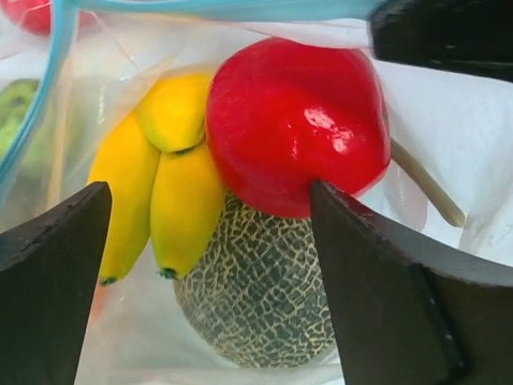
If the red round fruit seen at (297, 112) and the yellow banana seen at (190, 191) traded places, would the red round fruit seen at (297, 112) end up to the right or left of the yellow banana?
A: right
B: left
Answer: B: left
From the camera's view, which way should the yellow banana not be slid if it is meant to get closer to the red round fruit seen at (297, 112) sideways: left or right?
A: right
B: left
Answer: B: left
